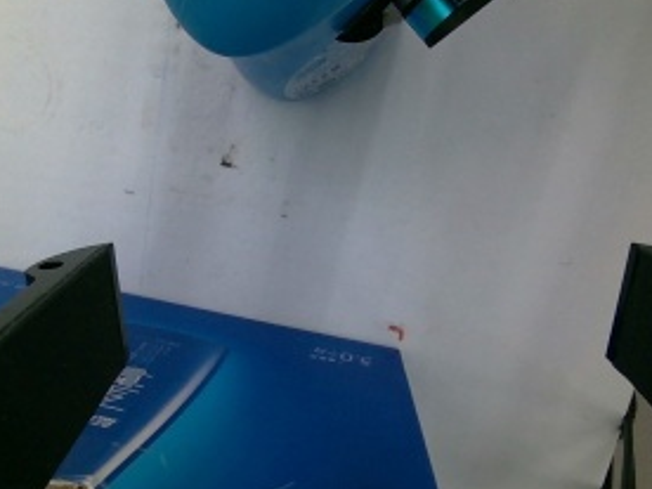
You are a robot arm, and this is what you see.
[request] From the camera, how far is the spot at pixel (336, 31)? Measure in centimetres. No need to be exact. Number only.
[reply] 15
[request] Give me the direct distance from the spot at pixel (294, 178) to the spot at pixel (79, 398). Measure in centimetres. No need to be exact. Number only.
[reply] 21
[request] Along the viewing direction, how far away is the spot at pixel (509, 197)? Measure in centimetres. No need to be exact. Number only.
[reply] 28
